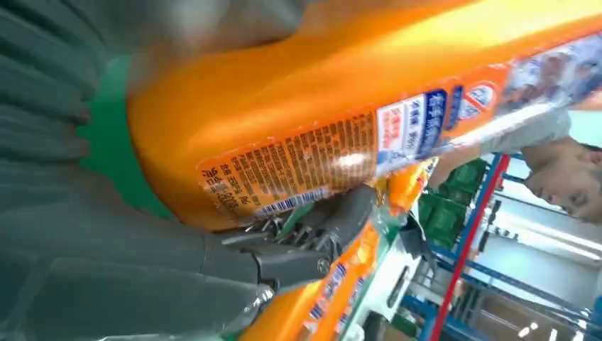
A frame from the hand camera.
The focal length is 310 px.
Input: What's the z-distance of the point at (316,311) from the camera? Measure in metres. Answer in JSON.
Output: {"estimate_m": 0.404}
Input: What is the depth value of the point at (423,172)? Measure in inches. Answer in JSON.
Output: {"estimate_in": 24.4}
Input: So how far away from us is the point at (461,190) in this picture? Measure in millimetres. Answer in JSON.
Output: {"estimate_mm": 2640}
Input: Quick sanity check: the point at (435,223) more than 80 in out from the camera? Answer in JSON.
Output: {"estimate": true}
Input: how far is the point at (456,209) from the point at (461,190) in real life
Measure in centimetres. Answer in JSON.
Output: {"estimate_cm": 19.3}
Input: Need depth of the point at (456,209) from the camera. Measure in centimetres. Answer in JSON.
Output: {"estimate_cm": 256.2}
